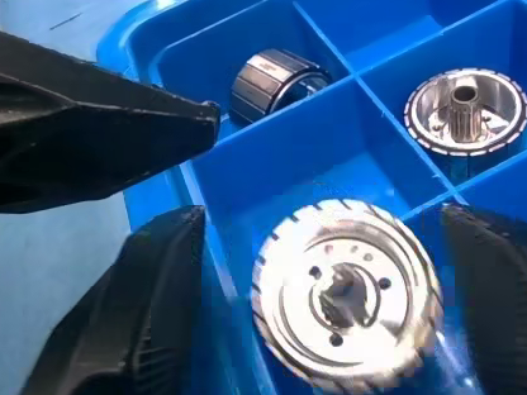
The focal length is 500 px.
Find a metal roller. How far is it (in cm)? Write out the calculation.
Pixel: (346, 296)
Opposite edges: (277, 228), (417, 367)
Size in the image = √((417 - 277)² + (367 - 228)²) = 197 px
Physical size ≈ 4.2 cm
Depth = focal length · physical size / size in the image = 500 · 4.2 / 197 = 10.7 cm
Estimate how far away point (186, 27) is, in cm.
17.7
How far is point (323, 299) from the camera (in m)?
0.109
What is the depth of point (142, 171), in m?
0.084
